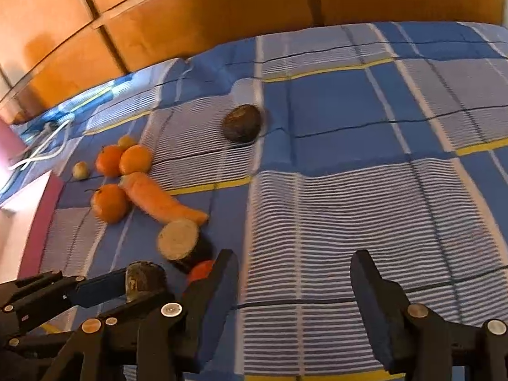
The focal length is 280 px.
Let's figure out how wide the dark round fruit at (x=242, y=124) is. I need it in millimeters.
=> 40 mm
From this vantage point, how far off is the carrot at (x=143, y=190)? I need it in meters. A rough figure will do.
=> 0.23 m
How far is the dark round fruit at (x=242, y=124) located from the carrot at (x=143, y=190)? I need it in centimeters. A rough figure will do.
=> 11 cm
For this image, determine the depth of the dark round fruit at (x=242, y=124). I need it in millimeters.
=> 263 mm
